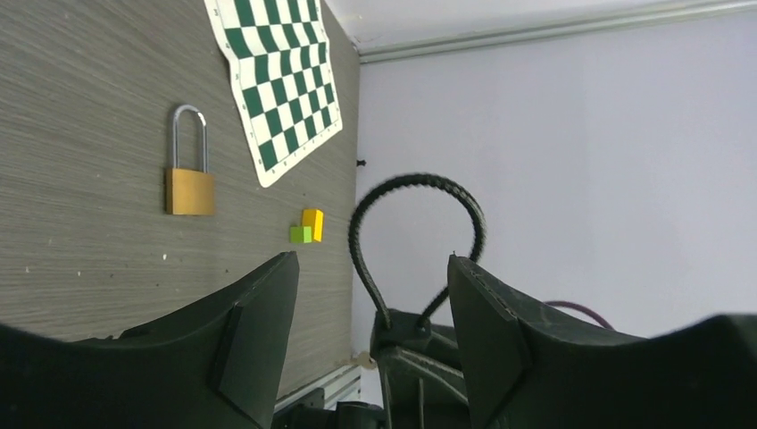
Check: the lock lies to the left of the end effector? yes
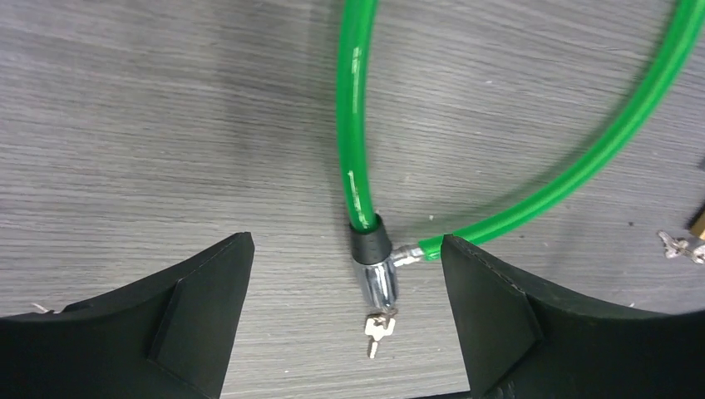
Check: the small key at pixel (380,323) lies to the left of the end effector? no
